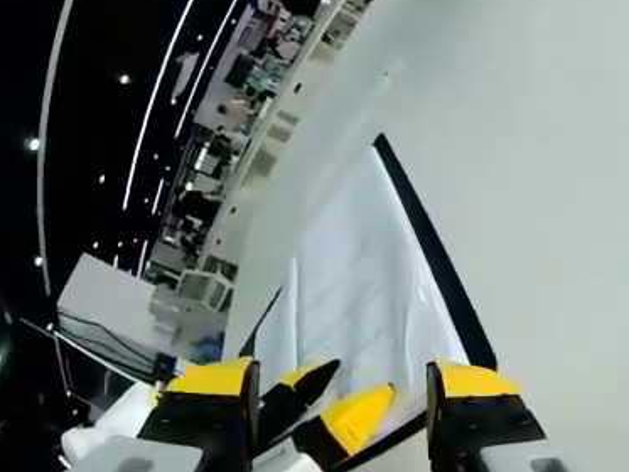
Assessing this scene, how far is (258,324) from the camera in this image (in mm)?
595

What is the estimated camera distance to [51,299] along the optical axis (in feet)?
12.310

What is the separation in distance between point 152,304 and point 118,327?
0.677m

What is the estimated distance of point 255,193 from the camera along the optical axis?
2.898 metres

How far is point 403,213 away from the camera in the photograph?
283 millimetres

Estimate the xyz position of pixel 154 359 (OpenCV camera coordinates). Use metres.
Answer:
(-2.007, 1.568, 3.951)

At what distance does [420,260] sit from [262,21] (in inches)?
208.20

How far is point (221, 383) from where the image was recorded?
9.5cm

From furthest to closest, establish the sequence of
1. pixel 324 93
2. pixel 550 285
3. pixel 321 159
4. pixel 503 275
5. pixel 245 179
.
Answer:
pixel 245 179
pixel 324 93
pixel 321 159
pixel 503 275
pixel 550 285

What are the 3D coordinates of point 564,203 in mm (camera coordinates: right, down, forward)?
(123, -14, 144)

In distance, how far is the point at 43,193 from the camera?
285.2 cm

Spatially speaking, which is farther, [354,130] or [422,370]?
[354,130]

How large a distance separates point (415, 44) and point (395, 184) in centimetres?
24.0

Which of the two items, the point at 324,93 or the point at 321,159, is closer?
the point at 321,159

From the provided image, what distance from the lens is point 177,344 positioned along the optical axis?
3950 mm

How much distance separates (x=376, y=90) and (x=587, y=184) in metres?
0.414

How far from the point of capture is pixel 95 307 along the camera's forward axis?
3.877 metres

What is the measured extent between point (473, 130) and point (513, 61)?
6.5cm

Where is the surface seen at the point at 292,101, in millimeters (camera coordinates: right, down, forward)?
(-161, -938, 2376)

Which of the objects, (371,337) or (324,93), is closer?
(371,337)

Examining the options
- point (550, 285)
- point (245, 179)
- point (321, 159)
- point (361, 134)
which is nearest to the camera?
point (550, 285)

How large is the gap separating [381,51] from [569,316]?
0.563 m

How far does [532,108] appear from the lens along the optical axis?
0.184m
